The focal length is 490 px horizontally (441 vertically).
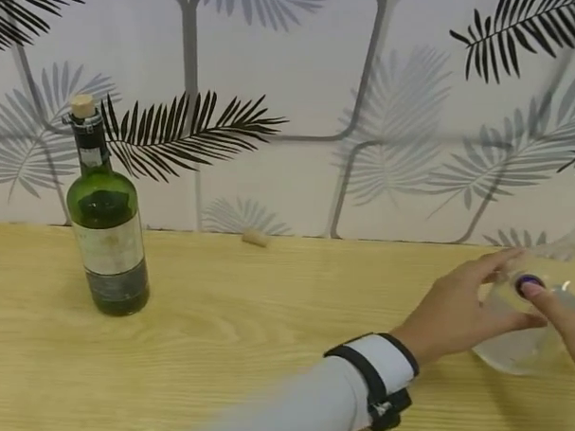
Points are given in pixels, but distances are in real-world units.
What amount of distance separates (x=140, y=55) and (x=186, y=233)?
0.983 feet

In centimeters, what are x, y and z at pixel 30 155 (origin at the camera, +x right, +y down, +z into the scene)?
(-33.9, -8.9, 59.6)

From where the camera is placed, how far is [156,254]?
0.67m

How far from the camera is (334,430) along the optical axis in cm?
43.0

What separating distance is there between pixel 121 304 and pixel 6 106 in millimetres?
305

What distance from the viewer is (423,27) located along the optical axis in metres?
0.52

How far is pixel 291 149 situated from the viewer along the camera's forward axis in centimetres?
62.4

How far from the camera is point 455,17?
0.51m

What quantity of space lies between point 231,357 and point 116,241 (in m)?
0.20

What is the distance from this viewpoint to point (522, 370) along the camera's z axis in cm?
60.3

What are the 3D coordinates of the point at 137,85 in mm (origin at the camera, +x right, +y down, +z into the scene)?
(-172, -167, 538)

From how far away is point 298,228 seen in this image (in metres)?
0.72

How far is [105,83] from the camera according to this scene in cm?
53.7

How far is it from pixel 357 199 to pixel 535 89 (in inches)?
9.28

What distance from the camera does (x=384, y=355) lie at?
458mm

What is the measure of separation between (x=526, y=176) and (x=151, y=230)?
500 millimetres

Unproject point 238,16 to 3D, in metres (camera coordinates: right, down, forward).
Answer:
(-0.050, -0.223, 0.489)

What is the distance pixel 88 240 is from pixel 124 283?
9.0 centimetres
